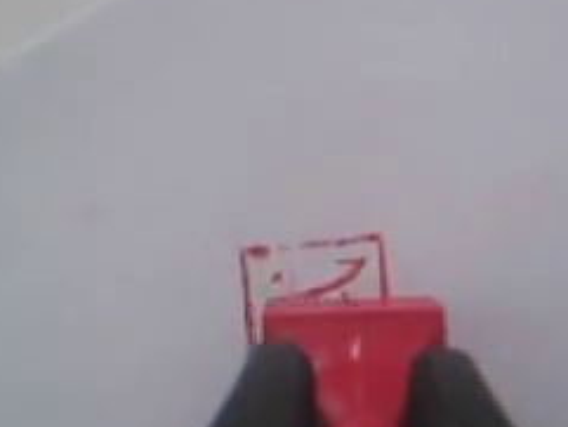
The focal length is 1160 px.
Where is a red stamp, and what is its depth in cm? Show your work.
Pixel: (321, 267)
Edge pixels: (245, 294), (386, 281)
Apparent size = √((386 - 245)² + (294 - 281)²) = 142 px
Real size ≈ 1.9 cm
Depth = focal length · real size / apparent size = 1160 · 1.9 / 142 = 15.5 cm
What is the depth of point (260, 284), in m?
0.15
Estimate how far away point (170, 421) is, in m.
0.15
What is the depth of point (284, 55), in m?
0.15
